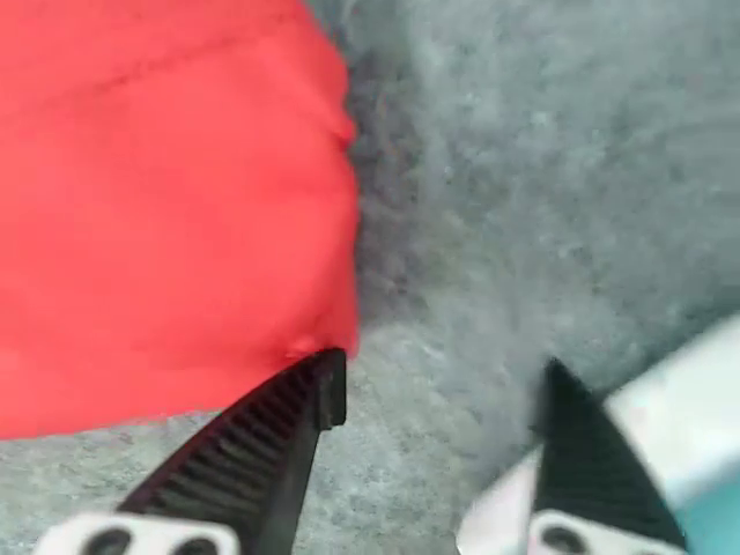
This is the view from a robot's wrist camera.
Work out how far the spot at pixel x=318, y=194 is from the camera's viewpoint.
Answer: ~0.124 m
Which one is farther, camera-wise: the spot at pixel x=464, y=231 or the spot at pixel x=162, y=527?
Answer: The spot at pixel x=464, y=231
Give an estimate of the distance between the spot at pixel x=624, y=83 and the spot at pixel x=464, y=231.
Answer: ~0.047 m
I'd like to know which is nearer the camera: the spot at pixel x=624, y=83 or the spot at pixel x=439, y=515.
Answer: The spot at pixel x=624, y=83
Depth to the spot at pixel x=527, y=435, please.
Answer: ~0.169 m
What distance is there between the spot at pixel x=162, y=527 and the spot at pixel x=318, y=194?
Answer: ~0.076 m
